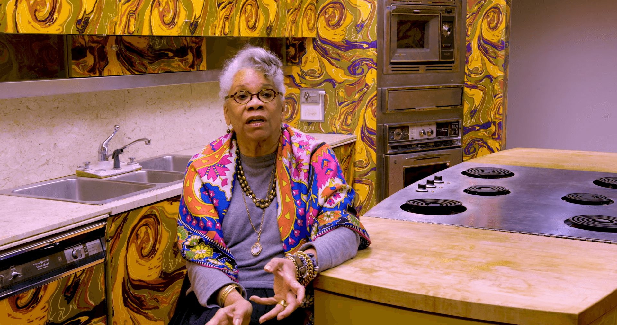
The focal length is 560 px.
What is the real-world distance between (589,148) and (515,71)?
38.9 inches

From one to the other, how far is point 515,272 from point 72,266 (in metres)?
1.42

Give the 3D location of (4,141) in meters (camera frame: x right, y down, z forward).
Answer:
(-1.26, -0.09, 2.30)

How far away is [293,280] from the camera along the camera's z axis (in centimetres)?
128

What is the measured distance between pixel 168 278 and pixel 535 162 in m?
1.82

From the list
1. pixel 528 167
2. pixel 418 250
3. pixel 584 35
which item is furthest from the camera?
pixel 584 35

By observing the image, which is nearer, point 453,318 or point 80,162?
point 453,318

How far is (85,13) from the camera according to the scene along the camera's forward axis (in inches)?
85.7

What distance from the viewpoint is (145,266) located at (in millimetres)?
2213

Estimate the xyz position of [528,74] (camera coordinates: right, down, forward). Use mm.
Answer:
(2092, -843, 5289)

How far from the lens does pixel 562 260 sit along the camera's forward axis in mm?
1371

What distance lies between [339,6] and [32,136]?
2170mm

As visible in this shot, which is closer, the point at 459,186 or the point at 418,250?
the point at 418,250

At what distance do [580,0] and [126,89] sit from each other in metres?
4.05

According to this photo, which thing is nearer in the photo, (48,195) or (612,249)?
(612,249)

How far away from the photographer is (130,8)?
7.79 feet

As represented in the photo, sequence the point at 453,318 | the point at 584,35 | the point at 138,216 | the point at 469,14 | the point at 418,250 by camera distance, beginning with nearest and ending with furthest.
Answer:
the point at 453,318 → the point at 418,250 → the point at 138,216 → the point at 469,14 → the point at 584,35

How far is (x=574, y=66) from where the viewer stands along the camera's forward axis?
198 inches

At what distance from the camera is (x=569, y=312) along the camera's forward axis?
1089 mm

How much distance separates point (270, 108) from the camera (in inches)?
64.7

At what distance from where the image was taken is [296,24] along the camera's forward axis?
11.8ft

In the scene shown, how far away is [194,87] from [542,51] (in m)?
3.43

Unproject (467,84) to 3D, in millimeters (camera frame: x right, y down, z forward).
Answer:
(1200, -589, 4184)
